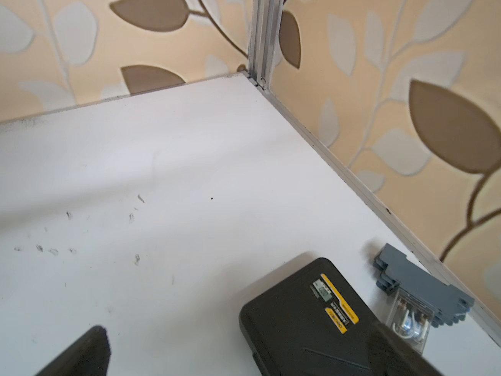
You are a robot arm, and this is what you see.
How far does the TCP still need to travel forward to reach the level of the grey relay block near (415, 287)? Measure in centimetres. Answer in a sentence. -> In the pointing direction, the distance still to close between the jaws and the grey relay block near (415, 287) is 11.0 centimetres.
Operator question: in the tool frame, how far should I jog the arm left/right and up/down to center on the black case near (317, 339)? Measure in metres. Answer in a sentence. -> To center the black case near (317, 339) on the tool axis, the gripper moves 0.063 metres right and 0.090 metres down.
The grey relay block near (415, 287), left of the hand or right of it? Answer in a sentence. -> To line up with the grey relay block near (415, 287), the gripper must shift right.
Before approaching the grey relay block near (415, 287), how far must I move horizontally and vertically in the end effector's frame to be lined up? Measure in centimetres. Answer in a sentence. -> In the tool frame, pointing the fingers straight at the grey relay block near (415, 287) calls for a shift of 16.2 centimetres right and 8.4 centimetres down.
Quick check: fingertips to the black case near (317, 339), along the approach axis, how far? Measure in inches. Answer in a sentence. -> For the fingertips to be even with the black case near (317, 339), the arm must advance 2.6 inches.
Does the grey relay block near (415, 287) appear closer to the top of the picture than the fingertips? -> Yes.
